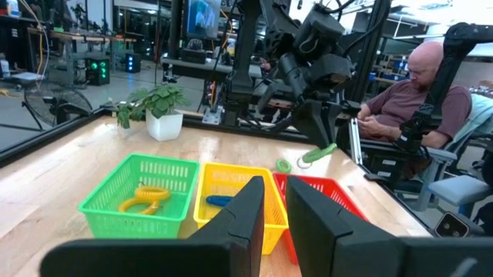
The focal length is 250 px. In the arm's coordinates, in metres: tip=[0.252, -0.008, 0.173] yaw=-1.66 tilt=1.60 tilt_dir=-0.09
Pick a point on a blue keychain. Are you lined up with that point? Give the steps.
Blue keychain: at (216, 200)
Spot straight below the gripper: below the image
Error right in the image ~ -0.036 m
Error up in the image ~ 0.245 m
Image right, in the arm's axes = (cos(yaw), sin(yaw)) = (cos(-1.66), sin(-1.66)) = (-0.089, -0.996)
Image up, in the arm's axes = (-sin(yaw), cos(yaw)) = (0.996, -0.089)
Move = error right * image right + error up * image up = -0.036 * (-0.089, -0.996) + 0.245 * (0.996, -0.089) = (0.247, 0.014) m
New position = tip + move = (0.252, -0.008) + (0.247, 0.014) = (0.499, 0.006) m
Distance to move = sqrt(0.247**2 + 0.014**2) = 0.247 m
Lined up (within 0.02 m)? 0.247 >= 0.02, so no
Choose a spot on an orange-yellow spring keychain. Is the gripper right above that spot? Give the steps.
Orange-yellow spring keychain: at (149, 195)
Spot straight below the gripper: below the image
Error right in the image ~ -0.132 m
Error up in the image ~ 0.222 m
Image right, in the arm's axes = (cos(yaw), sin(yaw)) = (cos(-1.66), sin(-1.66)) = (-0.089, -0.996)
Image up, in the arm's axes = (-sin(yaw), cos(yaw)) = (0.996, -0.089)
Move = error right * image right + error up * image up = -0.132 * (-0.089, -0.996) + 0.222 * (0.996, -0.089) = (0.233, 0.112) m
New position = tip + move = (0.252, -0.008) + (0.233, 0.112) = (0.485, 0.104) m
Distance to move = sqrt(0.233**2 + 0.112**2) = 0.259 m
Lined up (within 0.02 m)? 0.259 >= 0.02, so no
